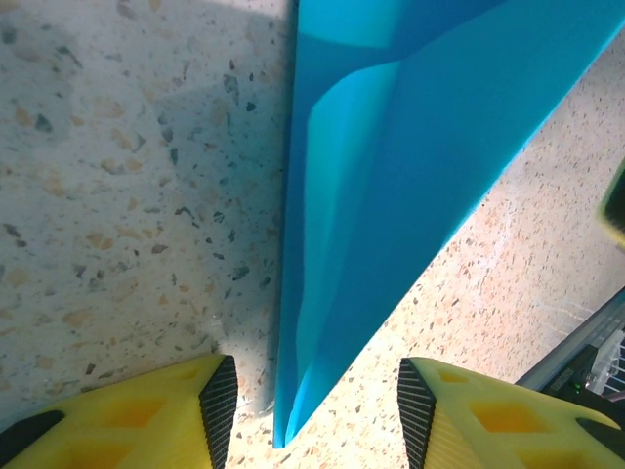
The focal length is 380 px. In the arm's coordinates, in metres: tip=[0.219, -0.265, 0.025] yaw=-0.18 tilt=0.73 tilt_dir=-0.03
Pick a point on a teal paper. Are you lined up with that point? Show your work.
Teal paper: pixel (411, 58)
Going straight down, the gripper lands at: (284, 347)
Gap right in the image: about 0.040 m
Gap up in the image: about 0.072 m
Image right, in the arm's axes = (cos(yaw), sin(yaw)) = (cos(-0.18), sin(-0.18)) = (0.984, -0.179)
Image up, in the arm's axes = (-sin(yaw), cos(yaw)) = (0.179, 0.984)
Move = gap right * image right + gap up * image up = 0.040 * (0.984, -0.179) + 0.072 * (0.179, 0.984) = (0.052, 0.064) m
New position = tip + move = (0.219, -0.265) + (0.052, 0.064) = (0.271, -0.201) m
Distance to move = sqrt(0.052^2 + 0.064^2) = 0.082 m
Lined up (within 0.02 m)? 0.082 >= 0.02, so no
